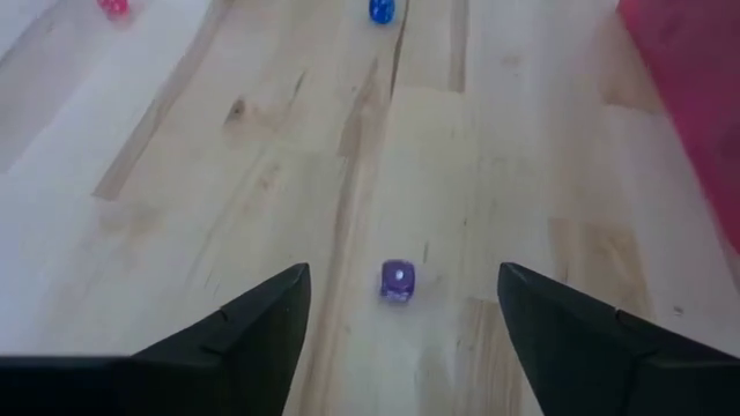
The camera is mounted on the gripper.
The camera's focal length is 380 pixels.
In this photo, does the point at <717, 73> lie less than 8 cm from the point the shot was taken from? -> no
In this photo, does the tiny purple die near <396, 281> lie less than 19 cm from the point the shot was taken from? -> yes
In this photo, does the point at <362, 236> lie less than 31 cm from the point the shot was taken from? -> yes
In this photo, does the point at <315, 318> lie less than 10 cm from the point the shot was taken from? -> no
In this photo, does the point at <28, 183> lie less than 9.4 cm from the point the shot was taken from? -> no
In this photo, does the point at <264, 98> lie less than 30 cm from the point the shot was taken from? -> yes
